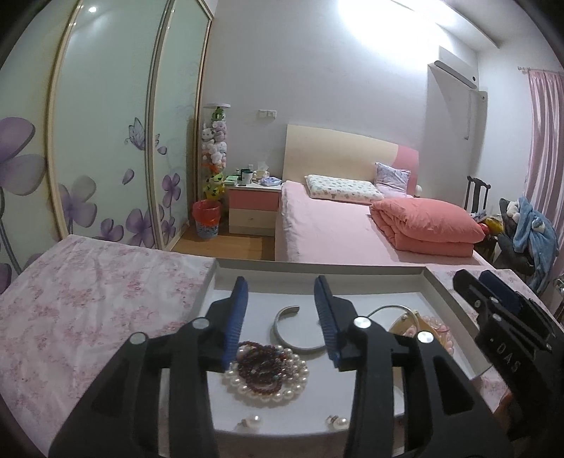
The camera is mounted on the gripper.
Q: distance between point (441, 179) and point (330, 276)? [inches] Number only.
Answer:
105.4
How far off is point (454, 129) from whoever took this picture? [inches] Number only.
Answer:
72.0
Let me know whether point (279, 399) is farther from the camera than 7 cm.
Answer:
yep
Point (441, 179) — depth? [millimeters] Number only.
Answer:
2074
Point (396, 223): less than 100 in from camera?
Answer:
yep
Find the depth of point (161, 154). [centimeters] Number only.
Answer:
128.0
